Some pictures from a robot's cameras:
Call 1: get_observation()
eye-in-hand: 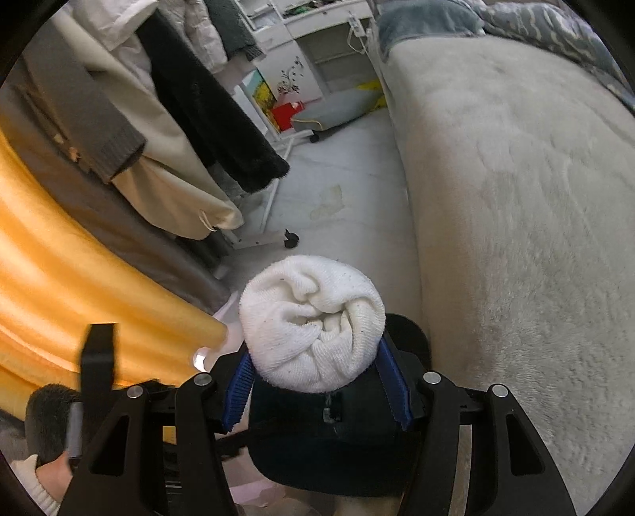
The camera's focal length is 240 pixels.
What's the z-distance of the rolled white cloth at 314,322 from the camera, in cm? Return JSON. {"estimate_cm": 10.1}
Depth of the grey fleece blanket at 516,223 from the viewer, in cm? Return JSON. {"estimate_cm": 11.4}
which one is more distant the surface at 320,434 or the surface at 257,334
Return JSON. {"estimate": "surface at 320,434"}
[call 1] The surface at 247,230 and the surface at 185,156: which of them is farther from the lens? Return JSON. {"estimate": "surface at 247,230"}
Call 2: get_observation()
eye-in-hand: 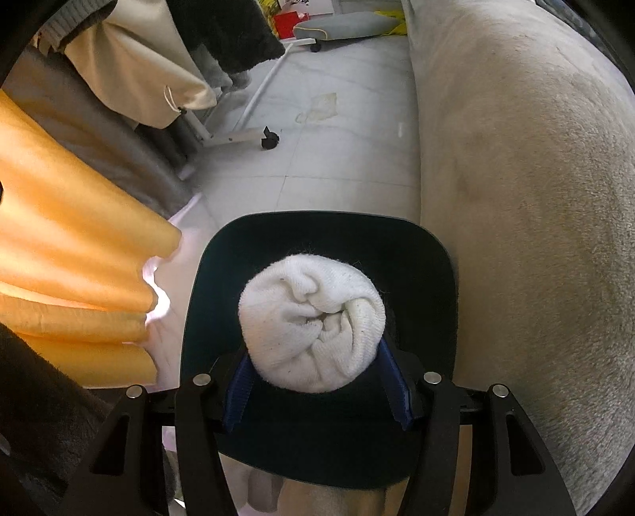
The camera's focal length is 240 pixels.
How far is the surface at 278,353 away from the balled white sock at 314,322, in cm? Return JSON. {"estimate_cm": 2.0}
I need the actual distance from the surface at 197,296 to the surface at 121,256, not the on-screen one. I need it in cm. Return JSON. {"estimate_cm": 44.4}
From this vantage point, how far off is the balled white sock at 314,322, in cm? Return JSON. {"estimate_cm": 10.0}
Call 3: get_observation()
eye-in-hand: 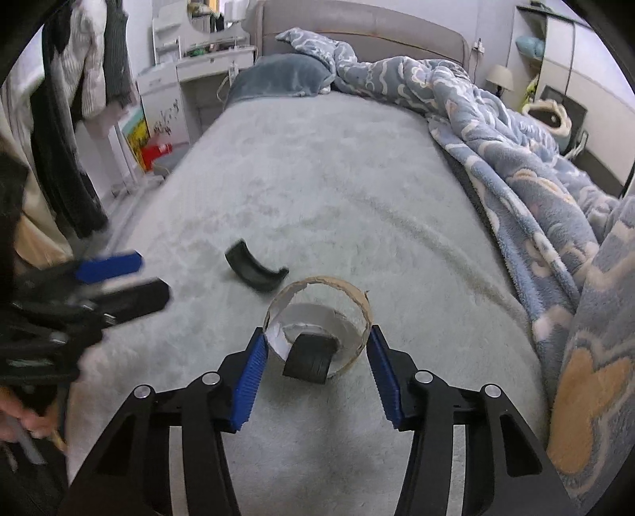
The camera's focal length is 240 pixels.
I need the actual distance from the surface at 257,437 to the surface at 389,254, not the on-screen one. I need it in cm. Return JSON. {"estimate_cm": 18.3}
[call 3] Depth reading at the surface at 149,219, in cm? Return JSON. {"estimate_cm": 25.6}
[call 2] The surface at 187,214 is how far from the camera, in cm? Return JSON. {"estimate_cm": 60.0}
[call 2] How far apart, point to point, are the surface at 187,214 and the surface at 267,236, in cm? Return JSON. {"estimate_cm": 49.8}
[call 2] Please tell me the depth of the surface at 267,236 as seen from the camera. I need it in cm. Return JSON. {"estimate_cm": 23.0}
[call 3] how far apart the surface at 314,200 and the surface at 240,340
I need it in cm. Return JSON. {"estimate_cm": 17.4}
